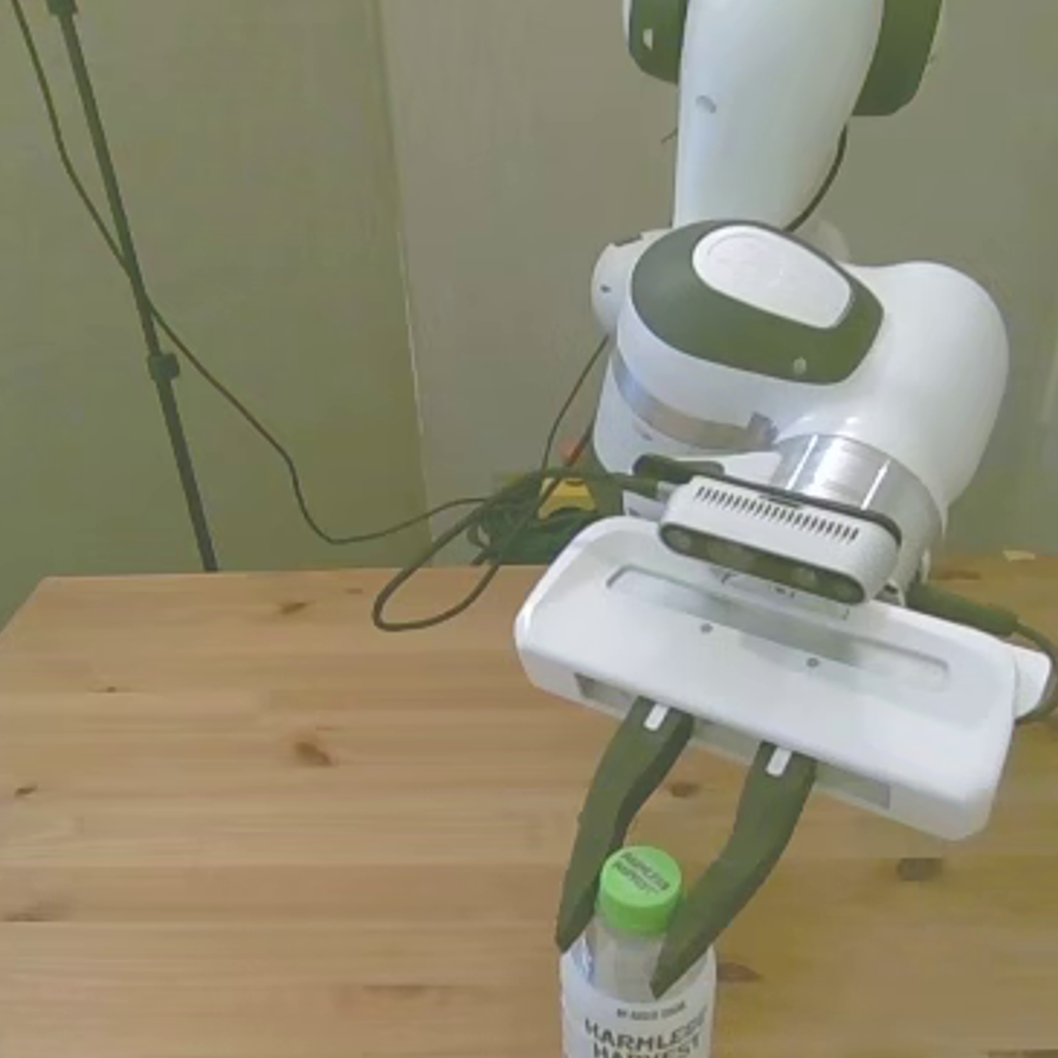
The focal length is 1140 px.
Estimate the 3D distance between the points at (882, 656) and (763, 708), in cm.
5.1
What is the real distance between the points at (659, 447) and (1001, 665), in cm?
19.0
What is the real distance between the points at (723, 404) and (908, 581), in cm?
11.2
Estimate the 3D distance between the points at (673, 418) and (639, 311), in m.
0.050
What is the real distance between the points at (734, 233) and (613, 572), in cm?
15.8
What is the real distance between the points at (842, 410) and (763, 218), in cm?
22.3
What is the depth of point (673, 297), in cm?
48.1
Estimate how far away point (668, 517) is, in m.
0.483
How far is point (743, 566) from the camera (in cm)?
45.8
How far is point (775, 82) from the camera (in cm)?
59.8
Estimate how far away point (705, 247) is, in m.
0.491
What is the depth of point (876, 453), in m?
0.461
